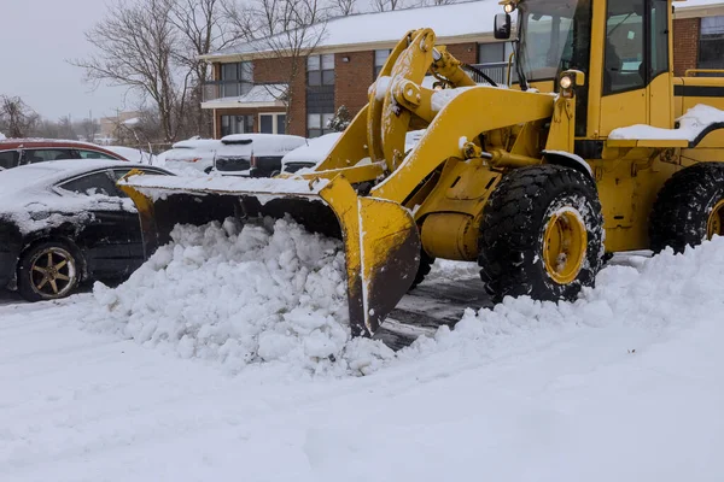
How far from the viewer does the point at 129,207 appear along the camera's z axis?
7.77 metres

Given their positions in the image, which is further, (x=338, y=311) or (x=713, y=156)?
(x=713, y=156)

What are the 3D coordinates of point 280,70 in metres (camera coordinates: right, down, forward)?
(-3.86, -8.08, 33.41)

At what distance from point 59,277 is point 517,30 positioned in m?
5.26

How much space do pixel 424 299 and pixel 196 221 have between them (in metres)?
2.32

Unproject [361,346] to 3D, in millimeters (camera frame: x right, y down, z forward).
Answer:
(-4, 700, 4680)

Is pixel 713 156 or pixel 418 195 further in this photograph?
pixel 713 156

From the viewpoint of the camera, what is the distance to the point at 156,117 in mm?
49719

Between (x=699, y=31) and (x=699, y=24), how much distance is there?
228 mm

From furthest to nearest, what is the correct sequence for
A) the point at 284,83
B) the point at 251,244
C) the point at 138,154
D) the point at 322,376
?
1. the point at 284,83
2. the point at 138,154
3. the point at 251,244
4. the point at 322,376

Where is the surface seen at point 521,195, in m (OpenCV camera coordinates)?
(1.20, -0.34, 5.29)

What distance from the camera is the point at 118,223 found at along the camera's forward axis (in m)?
7.68

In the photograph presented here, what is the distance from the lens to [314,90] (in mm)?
32531

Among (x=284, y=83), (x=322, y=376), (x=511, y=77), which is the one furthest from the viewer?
(x=284, y=83)

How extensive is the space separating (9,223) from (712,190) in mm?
6818

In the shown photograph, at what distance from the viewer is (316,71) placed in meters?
32.4

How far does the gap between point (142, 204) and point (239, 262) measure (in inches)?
55.4

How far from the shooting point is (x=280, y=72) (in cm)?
3350

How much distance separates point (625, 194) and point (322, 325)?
3724mm

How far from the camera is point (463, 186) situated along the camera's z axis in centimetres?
605

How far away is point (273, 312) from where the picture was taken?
16.0 ft

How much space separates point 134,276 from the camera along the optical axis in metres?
5.95

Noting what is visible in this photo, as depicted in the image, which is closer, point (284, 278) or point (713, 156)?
point (284, 278)
